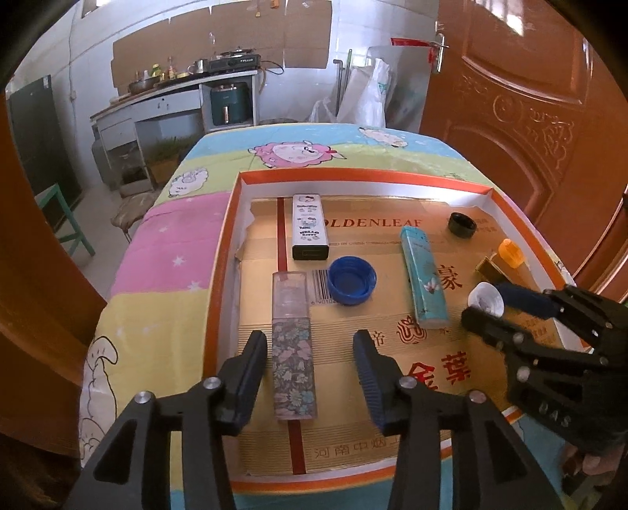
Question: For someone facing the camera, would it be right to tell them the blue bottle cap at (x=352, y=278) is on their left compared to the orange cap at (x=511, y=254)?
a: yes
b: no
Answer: b

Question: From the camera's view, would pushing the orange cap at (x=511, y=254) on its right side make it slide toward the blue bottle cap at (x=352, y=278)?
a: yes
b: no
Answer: a

